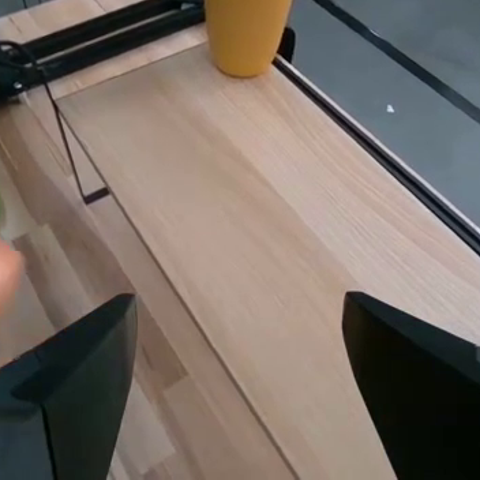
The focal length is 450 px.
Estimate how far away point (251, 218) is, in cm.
33.8
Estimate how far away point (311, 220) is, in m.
0.338
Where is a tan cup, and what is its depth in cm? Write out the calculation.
Location: (247, 11)
Opposite edges: (207, 33), (281, 33)
Size in pixels = 281 - 207 = 74 px
Physical size ≈ 6.6 cm
Distance = focal length * physical size / size in pixels = 450 * 6.6 / 74 = 40.1 cm
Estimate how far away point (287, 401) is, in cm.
26.7
